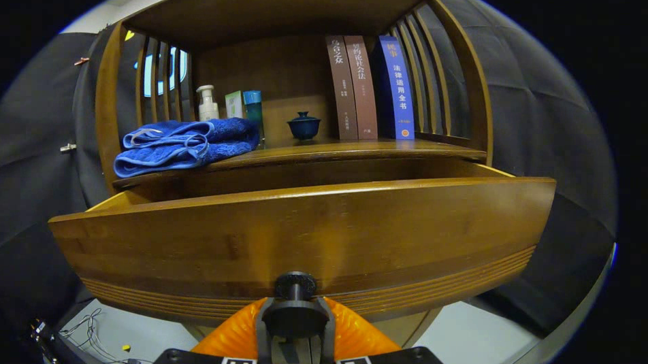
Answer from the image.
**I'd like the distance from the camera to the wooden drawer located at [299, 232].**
I'd estimate 13 cm.

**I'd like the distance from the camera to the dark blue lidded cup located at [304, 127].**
I'd estimate 44 cm.

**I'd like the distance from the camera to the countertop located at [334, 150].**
I'd estimate 25 cm.

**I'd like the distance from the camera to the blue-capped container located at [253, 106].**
I'd estimate 43 cm.

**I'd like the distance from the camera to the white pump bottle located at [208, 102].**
I'd estimate 42 cm.

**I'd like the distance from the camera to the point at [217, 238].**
I'd estimate 12 cm.

